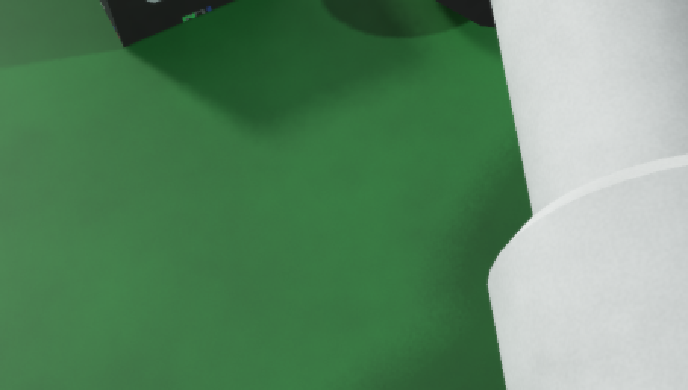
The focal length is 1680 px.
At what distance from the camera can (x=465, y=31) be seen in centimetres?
70.7

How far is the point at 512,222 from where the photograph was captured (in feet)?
2.152

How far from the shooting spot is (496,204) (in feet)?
2.169

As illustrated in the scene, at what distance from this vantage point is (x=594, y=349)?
292mm

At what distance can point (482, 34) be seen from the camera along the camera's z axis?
705mm
